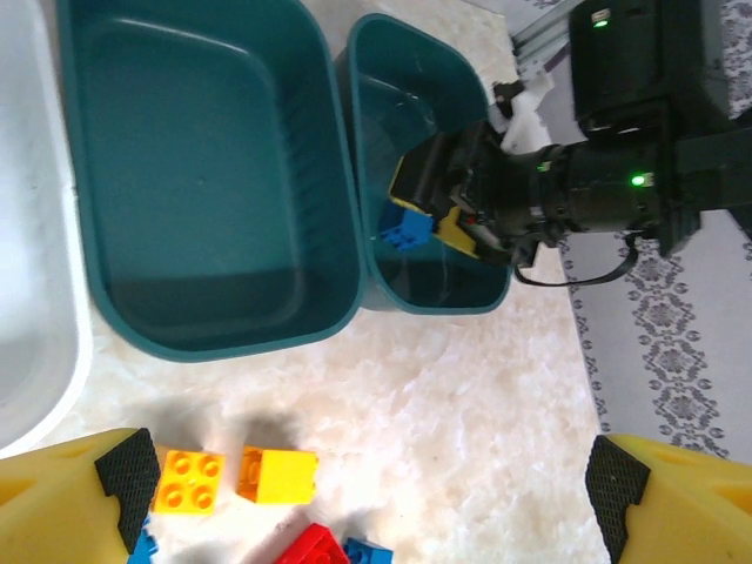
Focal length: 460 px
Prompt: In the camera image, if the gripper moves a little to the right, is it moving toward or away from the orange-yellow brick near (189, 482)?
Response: Away from

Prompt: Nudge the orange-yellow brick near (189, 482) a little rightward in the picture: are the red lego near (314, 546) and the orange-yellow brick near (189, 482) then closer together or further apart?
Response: Closer together

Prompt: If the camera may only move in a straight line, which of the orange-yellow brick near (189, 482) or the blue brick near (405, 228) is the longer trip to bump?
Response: The blue brick

